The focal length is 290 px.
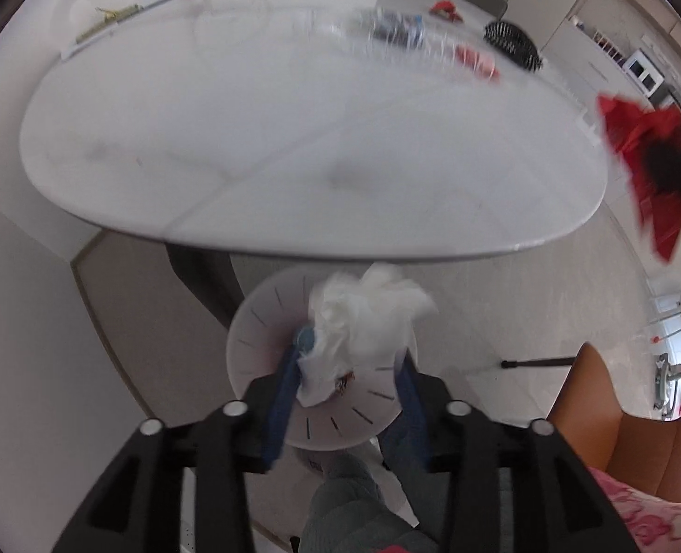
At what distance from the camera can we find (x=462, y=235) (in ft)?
0.573

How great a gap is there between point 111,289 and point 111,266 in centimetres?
9.3

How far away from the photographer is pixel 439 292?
1.014 meters

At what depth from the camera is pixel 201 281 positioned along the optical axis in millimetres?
298

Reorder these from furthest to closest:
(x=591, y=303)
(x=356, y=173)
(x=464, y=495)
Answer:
(x=591, y=303) → (x=356, y=173) → (x=464, y=495)

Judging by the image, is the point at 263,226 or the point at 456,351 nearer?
the point at 263,226

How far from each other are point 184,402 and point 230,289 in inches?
24.49

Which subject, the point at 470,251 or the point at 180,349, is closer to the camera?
the point at 470,251

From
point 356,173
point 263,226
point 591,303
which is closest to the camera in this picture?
point 263,226

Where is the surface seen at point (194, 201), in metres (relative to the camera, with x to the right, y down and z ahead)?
(-0.089, -0.046, 0.155)

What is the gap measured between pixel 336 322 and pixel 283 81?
0.711 feet

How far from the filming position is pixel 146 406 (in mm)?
695

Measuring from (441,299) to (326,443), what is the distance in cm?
78.3

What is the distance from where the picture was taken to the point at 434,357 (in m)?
0.928

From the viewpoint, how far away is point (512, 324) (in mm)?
1027

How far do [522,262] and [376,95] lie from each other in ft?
4.051

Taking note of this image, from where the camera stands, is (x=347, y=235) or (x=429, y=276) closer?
(x=347, y=235)

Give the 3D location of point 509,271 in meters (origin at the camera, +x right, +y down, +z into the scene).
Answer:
(0.742, -0.027, 1.110)

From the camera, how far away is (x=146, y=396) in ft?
2.336

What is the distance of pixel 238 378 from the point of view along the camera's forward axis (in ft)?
1.127

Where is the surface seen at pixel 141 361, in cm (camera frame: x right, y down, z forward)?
(-65.3, 26.8, 74.7)

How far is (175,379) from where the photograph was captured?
0.753m

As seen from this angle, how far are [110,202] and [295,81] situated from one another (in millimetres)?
178
